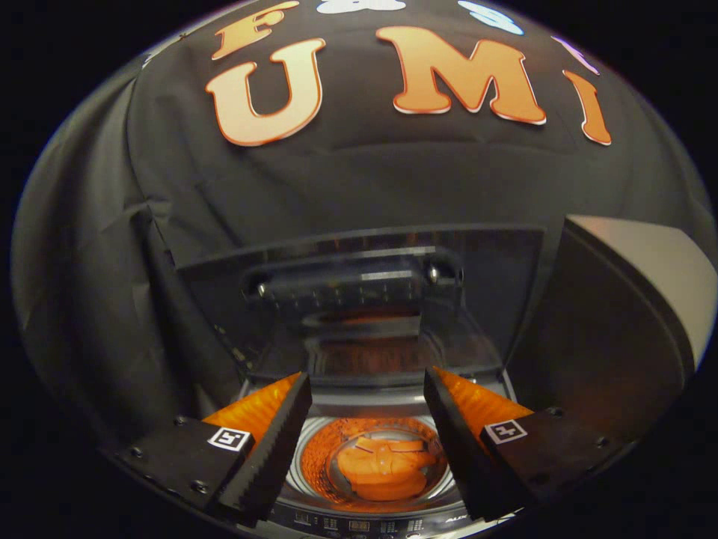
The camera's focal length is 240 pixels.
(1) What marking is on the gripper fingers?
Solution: Each has a small square black-and-white marker.
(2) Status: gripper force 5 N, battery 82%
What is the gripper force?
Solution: 5 N
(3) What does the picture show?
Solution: A two-fingered gripper is over an open top-loading washing machine with orange cloth inside, in front of a dark backdrop with large letters.
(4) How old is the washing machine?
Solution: Can't tell from the photo.
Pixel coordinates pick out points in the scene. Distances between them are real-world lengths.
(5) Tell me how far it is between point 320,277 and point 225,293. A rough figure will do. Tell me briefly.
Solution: Close to 11 cm.
